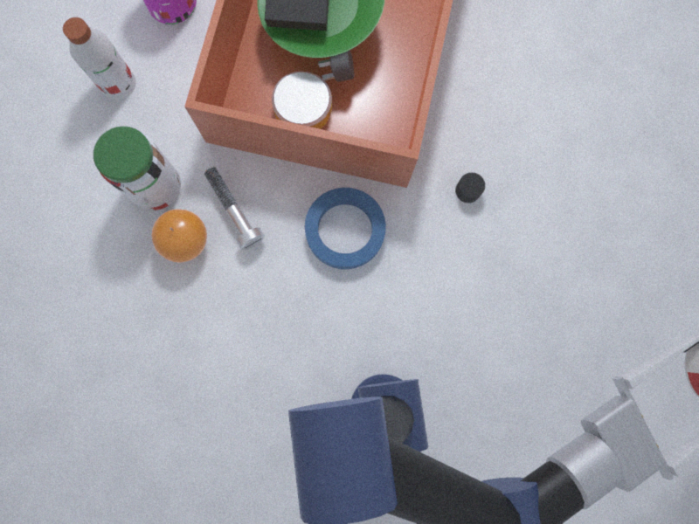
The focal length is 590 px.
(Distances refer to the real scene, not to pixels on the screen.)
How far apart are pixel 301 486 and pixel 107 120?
671 millimetres

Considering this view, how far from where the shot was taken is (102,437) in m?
0.78

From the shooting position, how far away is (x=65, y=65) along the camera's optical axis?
0.87 metres

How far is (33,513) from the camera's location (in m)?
0.76

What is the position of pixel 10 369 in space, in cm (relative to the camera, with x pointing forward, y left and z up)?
(79.3, 45.9, -14.6)

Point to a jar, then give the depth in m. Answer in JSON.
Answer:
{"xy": [136, 168], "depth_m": 0.705}

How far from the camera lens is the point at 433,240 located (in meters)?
0.83

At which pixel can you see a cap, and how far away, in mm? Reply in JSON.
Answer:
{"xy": [470, 187], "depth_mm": 820}

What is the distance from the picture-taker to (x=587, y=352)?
81.0cm

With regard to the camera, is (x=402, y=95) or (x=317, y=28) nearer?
(x=317, y=28)

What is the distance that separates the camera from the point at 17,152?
0.85 meters

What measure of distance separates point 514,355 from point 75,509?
616 millimetres

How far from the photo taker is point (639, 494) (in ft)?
2.55

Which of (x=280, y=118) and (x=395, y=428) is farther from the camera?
(x=280, y=118)

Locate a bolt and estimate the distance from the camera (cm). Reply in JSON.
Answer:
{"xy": [234, 211], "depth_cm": 80.7}

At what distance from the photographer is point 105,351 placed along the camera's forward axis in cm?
80.0

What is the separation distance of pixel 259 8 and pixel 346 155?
0.25 meters

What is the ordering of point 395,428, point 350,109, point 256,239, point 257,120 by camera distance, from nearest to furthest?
point 395,428
point 257,120
point 256,239
point 350,109

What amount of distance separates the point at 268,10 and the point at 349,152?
22.6cm

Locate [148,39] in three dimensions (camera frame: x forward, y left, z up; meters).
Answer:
(0.881, 0.301, 0.334)
